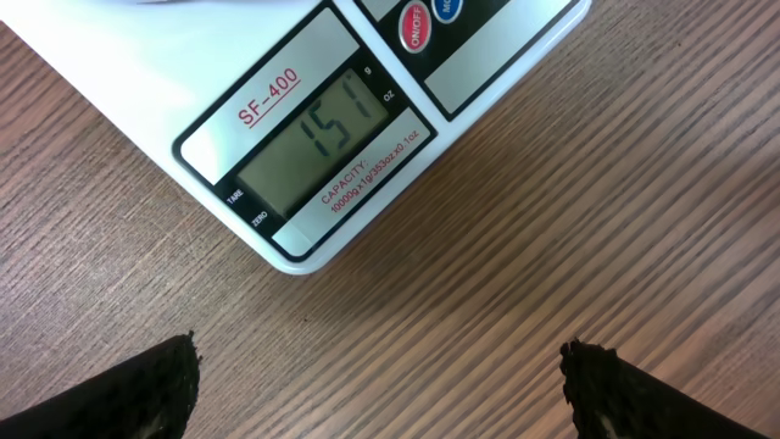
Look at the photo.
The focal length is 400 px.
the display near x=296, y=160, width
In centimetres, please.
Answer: About 2 centimetres.
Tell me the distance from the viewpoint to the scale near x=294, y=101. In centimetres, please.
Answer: About 13 centimetres.
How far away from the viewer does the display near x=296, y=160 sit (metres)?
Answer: About 0.13 metres.
